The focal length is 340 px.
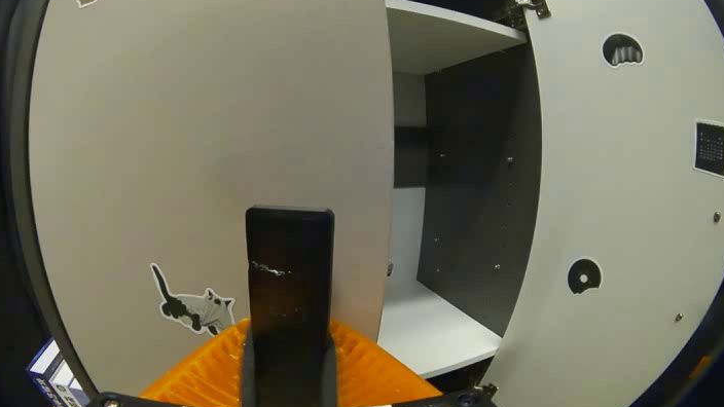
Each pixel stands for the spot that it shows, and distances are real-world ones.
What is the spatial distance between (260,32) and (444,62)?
1.096ft

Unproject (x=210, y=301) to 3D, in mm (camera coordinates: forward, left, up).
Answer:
(170, 85, -68)

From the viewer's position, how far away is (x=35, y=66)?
11.9cm

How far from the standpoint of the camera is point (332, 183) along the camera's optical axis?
0.520 ft

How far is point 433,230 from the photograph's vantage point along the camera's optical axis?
0.519 meters

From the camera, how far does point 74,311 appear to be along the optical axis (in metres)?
0.160

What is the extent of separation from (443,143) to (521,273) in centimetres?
23.7

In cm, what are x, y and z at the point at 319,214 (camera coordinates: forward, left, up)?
(11.0, 1.4, -0.4)

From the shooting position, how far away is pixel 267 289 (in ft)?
0.370

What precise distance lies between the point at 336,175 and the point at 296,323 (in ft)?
0.263

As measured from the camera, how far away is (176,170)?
15.3 cm

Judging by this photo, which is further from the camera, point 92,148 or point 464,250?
point 464,250

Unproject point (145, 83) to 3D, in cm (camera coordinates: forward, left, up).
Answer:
(14.1, 11.7, 7.5)

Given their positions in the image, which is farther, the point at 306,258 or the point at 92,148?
the point at 92,148

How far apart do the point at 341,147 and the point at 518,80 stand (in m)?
0.286

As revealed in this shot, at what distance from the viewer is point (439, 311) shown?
479 mm

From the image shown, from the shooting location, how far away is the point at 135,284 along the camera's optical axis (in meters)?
0.164

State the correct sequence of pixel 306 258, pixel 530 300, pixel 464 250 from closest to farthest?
pixel 306 258, pixel 530 300, pixel 464 250

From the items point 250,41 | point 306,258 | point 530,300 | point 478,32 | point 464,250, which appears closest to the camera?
point 306,258

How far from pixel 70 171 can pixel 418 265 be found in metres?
0.524

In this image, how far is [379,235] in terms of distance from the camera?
0.164 meters

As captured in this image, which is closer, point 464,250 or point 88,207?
point 88,207

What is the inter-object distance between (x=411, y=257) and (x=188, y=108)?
47.4cm
